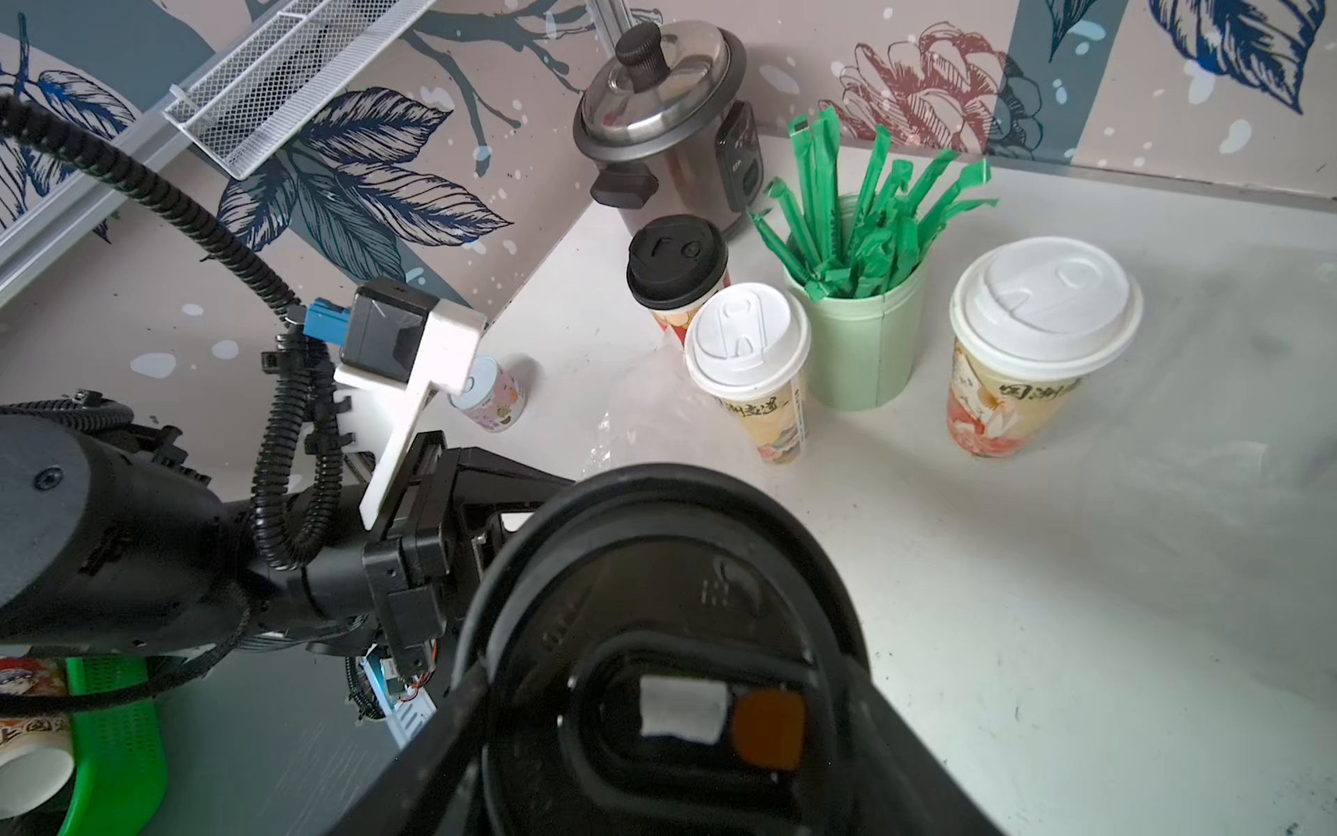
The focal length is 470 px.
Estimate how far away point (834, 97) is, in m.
0.64
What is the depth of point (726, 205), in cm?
56.4
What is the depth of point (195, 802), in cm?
52.2
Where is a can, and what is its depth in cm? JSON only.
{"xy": [491, 395], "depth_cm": 57.3}
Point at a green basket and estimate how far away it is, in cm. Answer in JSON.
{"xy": [108, 724], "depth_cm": 51.7}
